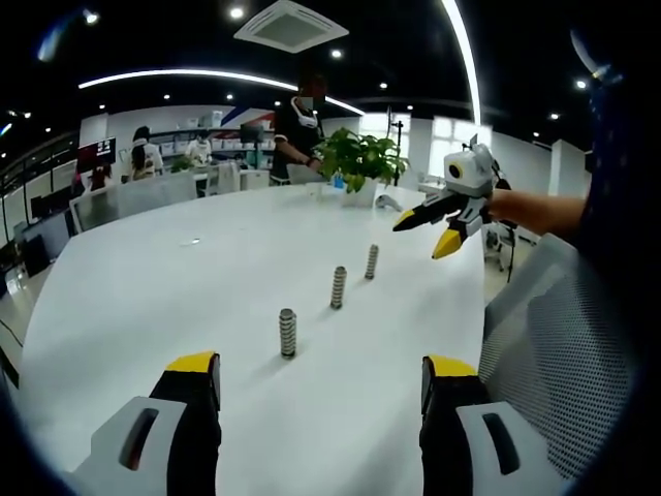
Question: For this image, is the camera closer to the spot at column 320, row 332 or not, when compared with the spot at column 274, row 262?
Answer: Yes

Question: What's the straight distance from the spot at column 396, row 415 over to the spot at column 409, row 142? Don't use digits.
Answer: Five hundred fifty-six centimetres

Question: Depth-wise, which is further back, the spot at column 245, row 301 or the spot at column 213, row 191?
Answer: The spot at column 213, row 191

